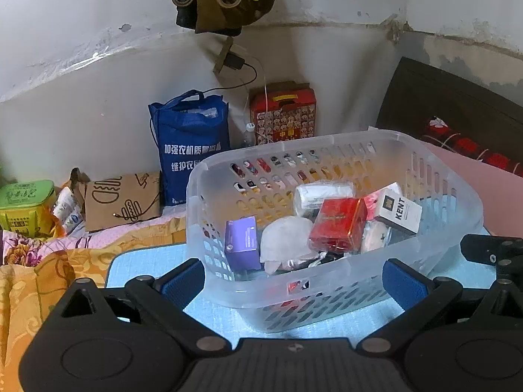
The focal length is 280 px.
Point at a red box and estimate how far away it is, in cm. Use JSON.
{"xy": [337, 224], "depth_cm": 27.9}
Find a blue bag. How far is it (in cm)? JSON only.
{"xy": [191, 146], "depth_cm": 81.6}
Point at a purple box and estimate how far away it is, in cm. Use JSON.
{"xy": [241, 239], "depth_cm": 31.0}
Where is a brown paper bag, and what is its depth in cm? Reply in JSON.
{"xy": [123, 202], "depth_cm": 84.0}
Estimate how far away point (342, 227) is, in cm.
27.1
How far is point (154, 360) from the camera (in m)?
0.049
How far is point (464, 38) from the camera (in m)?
0.818
